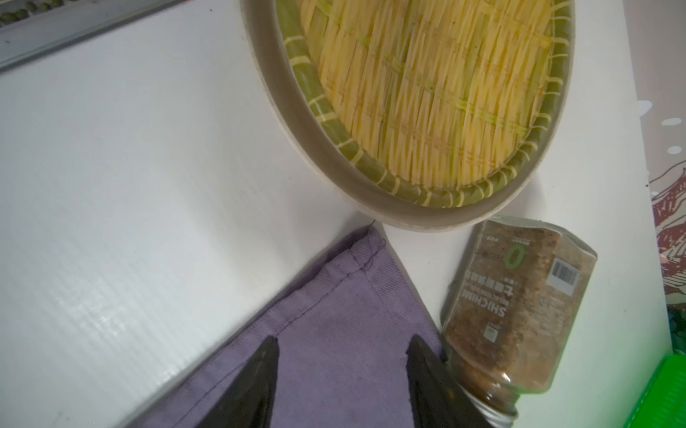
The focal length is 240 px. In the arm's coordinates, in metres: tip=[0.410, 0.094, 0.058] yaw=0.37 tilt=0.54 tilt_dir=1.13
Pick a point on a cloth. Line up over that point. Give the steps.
Cloth: pixel (344, 320)
Where the gripper would land: (311, 297)
Gap right in the picture ≈ 0.020 m
Gap up in the picture ≈ -0.017 m
Picture right, in the arm's axes = (cos(yaw), sin(yaw)) = (cos(0.37), sin(0.37)) = (0.932, 0.362)
Picture up, in the arm's axes = (-sin(yaw), cos(yaw)) = (-0.362, 0.932)
Move = gap right × picture right + gap up × picture up = 0.020 × (0.932, 0.362) + (-0.017) × (-0.362, 0.932) = (0.025, -0.009) m
New position = tip + move = (0.410, 0.094) + (0.025, -0.009) = (0.435, 0.085) m
Distance to move = √(0.025² + (-0.009)²) = 0.027 m
Lined up before the move (within 0.02 m)? 0.027 ≥ 0.02, so no
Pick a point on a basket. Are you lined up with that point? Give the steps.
Basket: pixel (434, 104)
Where the gripper would land: (311, 297)
Gap right in the picture ≈ 0.068 m
Gap up in the picture ≈ 0.100 m
Picture right, in the arm's axes = (cos(yaw), sin(yaw)) = (cos(0.37), sin(0.37)) = (0.932, 0.362)
Picture up, in the arm's axes = (-sin(yaw), cos(yaw)) = (-0.362, 0.932)
Move = gap right × picture right + gap up × picture up = 0.068 × (0.932, 0.362) + 0.100 × (-0.362, 0.932) = (0.027, 0.118) m
New position = tip + move = (0.410, 0.094) + (0.027, 0.118) = (0.437, 0.212) m
Distance to move = √(0.027² + 0.118²) = 0.121 m
Lined up (within 0.02 m)? 0.121 ≥ 0.02, so no
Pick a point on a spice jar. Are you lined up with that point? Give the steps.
Spice jar: pixel (522, 283)
Where the gripper would land: (311, 297)
Gap right in the picture ≈ 0.109 m
Gap up in the picture ≈ 0.007 m
Picture right, in the arm's axes = (cos(yaw), sin(yaw)) = (cos(0.37), sin(0.37)) = (0.932, 0.362)
Picture up, in the arm's axes = (-sin(yaw), cos(yaw)) = (-0.362, 0.932)
Move = gap right × picture right + gap up × picture up = 0.109 × (0.932, 0.362) + 0.007 × (-0.362, 0.932) = (0.099, 0.046) m
New position = tip + move = (0.410, 0.094) + (0.099, 0.046) = (0.509, 0.140) m
Distance to move = √(0.099² + 0.046²) = 0.109 m
Lined up (within 0.02 m)? 0.109 ≥ 0.02, so no
